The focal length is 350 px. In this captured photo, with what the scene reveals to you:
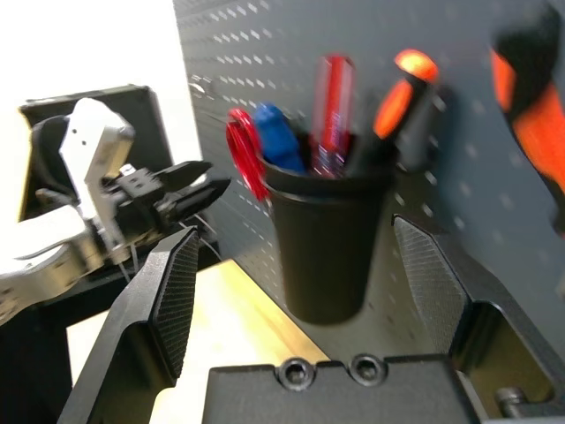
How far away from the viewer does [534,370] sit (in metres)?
0.07

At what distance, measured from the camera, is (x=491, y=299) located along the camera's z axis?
7.9 cm

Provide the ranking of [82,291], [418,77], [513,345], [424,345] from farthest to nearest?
[82,291]
[424,345]
[418,77]
[513,345]

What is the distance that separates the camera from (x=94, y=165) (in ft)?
0.80

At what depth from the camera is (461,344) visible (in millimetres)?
86

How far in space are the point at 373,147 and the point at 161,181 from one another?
0.20 m

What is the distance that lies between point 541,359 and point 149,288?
0.285ft

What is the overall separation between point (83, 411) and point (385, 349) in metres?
0.31

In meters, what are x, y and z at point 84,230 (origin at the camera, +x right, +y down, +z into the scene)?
(-0.149, 0.014, 0.263)

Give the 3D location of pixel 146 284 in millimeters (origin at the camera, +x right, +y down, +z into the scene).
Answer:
(-35, 19, 91)

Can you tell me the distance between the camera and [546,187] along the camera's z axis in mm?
179

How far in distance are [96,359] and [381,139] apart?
18.7 centimetres

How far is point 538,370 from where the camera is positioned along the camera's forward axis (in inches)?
2.52

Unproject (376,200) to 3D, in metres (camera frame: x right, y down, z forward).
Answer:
(0.063, -0.007, 0.224)

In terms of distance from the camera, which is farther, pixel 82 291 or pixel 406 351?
pixel 82 291

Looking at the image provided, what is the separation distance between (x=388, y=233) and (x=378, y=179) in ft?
0.26

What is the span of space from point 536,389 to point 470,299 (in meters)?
0.02

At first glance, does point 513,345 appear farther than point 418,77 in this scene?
No

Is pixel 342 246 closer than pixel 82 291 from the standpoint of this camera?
Yes

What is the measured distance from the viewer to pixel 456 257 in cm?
9.3

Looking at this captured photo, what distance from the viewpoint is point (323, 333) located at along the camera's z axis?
0.42 metres

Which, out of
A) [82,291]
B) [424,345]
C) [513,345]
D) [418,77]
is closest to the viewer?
[513,345]

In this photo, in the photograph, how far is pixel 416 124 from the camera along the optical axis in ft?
0.75
